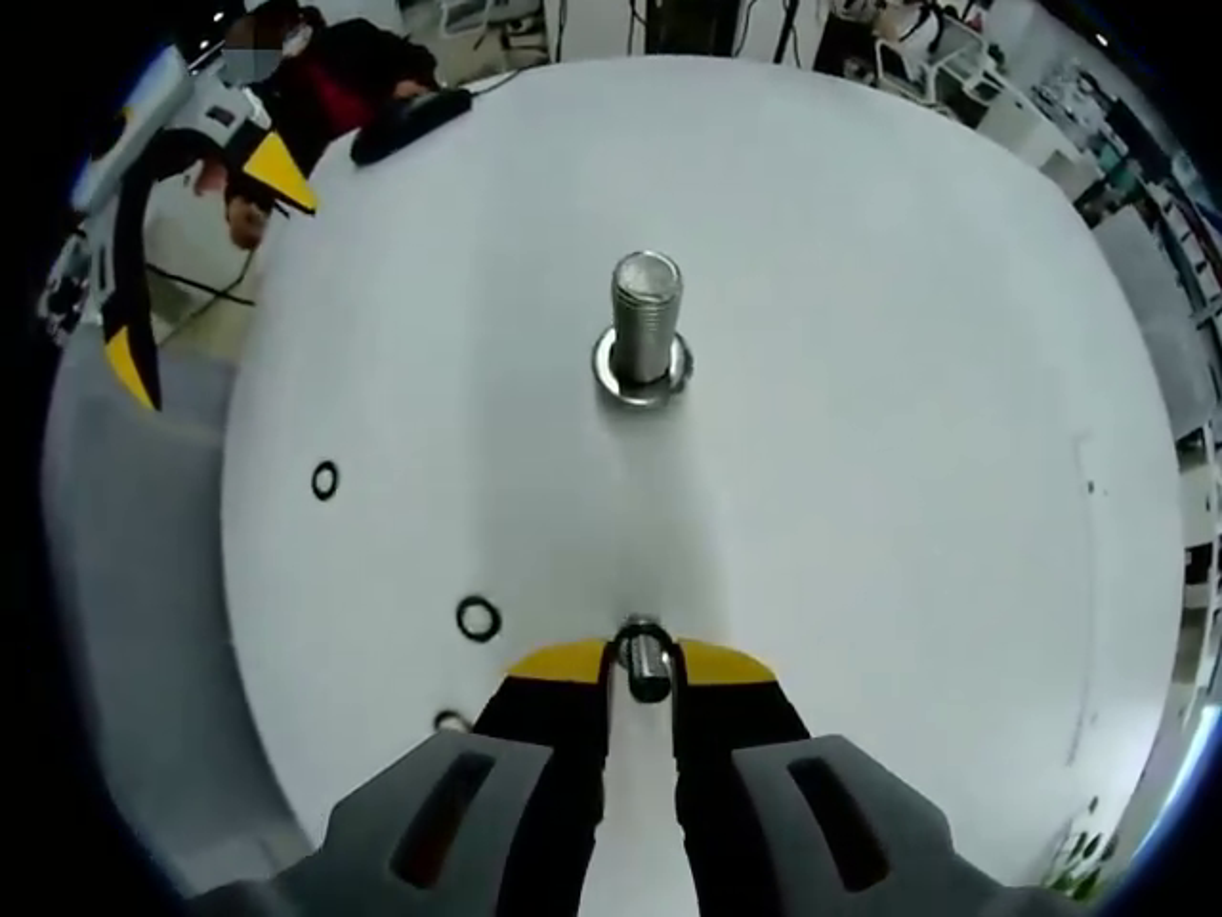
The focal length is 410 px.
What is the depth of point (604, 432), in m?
0.158
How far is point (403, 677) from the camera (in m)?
0.137
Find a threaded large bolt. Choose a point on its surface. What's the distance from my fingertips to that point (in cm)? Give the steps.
Where the fingertips would meet: pixel (637, 652), depth ≈ 12.5 cm
Threaded large bolt: pixel (646, 281), depth ≈ 9.7 cm
Ahead = object depth - fingertip depth = 9.7 - 12.5 = -2.8 cm
Right of the fingertips ≈ 0.1 cm
Down from the fingertips ≈ -11.0 cm
Straight-line distance = √(ahead² + right² + down²) = √((-2.8)² + 0.1² + (-11.0)²) = 11.4 cm
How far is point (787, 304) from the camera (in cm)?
17.0
